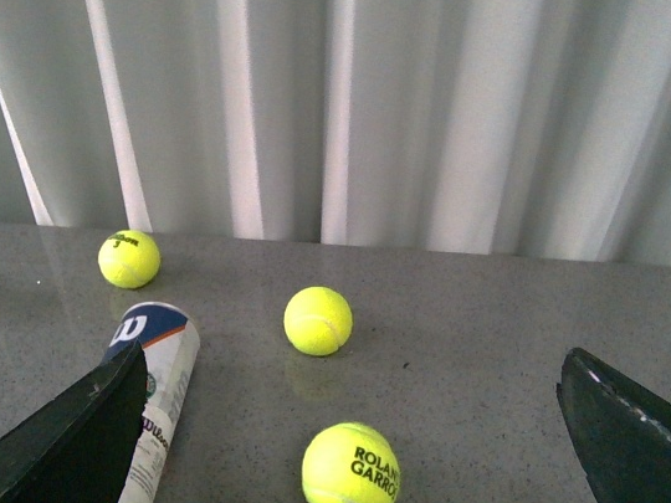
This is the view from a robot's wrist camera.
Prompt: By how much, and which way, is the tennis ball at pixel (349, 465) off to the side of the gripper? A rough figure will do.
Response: Roughly 2 centimeters right for the tennis ball at pixel (349, 465).

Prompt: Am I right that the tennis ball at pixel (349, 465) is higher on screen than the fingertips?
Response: No.

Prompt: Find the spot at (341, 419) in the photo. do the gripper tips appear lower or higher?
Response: The gripper tips are higher in the photo.

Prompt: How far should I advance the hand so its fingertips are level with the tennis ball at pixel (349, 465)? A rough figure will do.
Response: 13 centimeters more.

